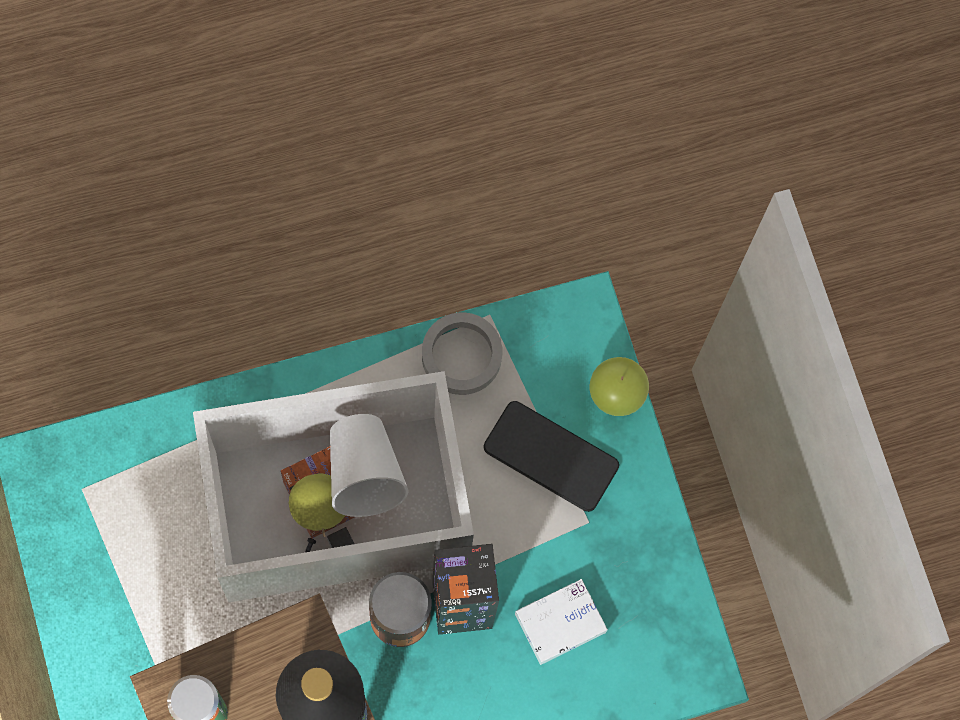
Verify: width of the can @ (400, 609) > 0.04 m? Reply YES or NO.
YES.
How wide must the gripper open to fit around the phone?
Around 0.08 m across.
how far the block @ (340, 538) from the roll of tape @ (464, 323)
Somewhere around 0.32 m.
How long is the phone in reality?
It's 0.16 m long.
